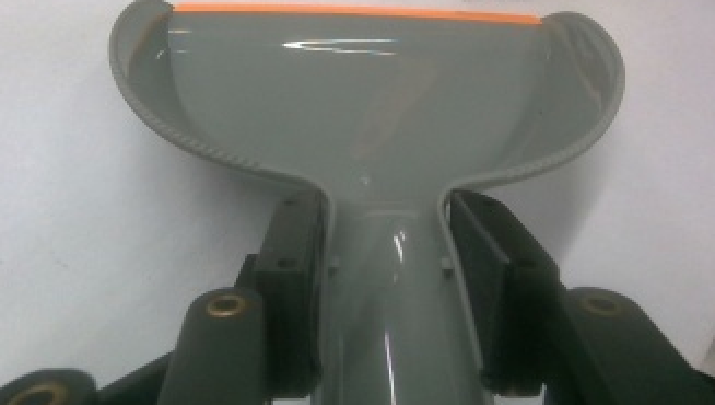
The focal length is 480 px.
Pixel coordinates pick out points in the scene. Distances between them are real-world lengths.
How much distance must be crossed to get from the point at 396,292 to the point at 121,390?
0.203ft

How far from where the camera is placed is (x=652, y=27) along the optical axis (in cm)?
24.4

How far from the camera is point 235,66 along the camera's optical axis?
191 mm

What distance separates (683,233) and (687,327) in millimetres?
38

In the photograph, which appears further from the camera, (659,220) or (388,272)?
(659,220)

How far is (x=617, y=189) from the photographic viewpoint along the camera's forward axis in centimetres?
19.1

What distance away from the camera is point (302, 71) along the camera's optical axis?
0.192 metres

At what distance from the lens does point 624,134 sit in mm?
206

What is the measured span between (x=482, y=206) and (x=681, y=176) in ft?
0.482

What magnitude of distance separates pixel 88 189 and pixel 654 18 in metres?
0.280

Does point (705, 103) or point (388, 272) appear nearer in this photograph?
point (388, 272)

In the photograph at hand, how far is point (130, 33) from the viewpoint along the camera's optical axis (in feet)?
0.570

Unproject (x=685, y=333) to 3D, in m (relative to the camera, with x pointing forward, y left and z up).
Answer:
(0.162, -0.110, -0.044)

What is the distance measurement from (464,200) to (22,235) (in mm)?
157

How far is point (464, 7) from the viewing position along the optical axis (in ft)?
0.802

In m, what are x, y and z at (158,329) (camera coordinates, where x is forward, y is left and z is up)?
(0.151, 0.065, -0.041)

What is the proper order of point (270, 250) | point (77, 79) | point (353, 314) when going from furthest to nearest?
point (77, 79) > point (353, 314) > point (270, 250)

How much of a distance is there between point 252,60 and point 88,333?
11.8 cm

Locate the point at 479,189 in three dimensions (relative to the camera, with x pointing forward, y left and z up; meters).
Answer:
(0.137, -0.035, 0.004)

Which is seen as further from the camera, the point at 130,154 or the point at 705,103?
the point at 705,103

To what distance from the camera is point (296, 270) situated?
0.252ft

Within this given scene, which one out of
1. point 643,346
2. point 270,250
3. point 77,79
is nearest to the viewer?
point 643,346

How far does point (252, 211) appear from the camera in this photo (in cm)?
17.6
